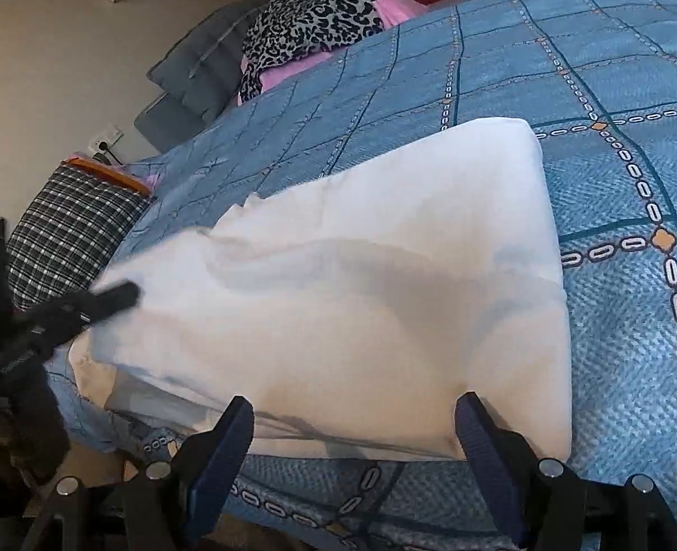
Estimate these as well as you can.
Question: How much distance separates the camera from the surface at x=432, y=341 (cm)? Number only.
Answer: 13

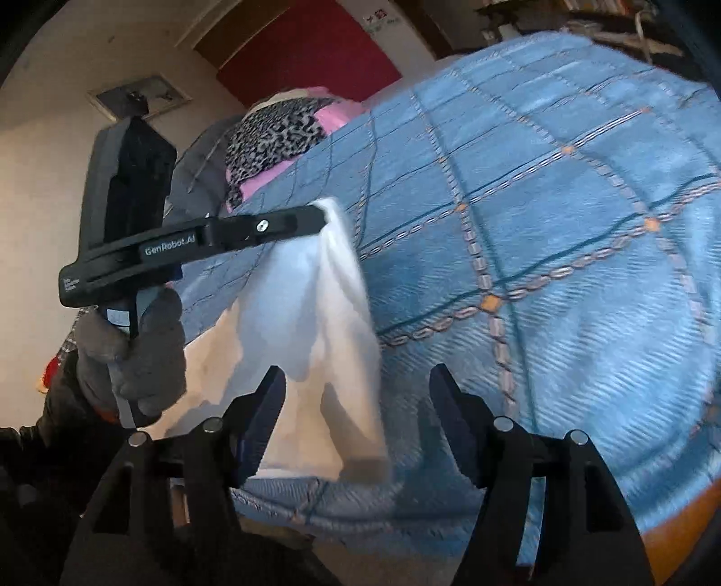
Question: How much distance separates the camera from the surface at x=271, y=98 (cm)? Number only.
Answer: 182

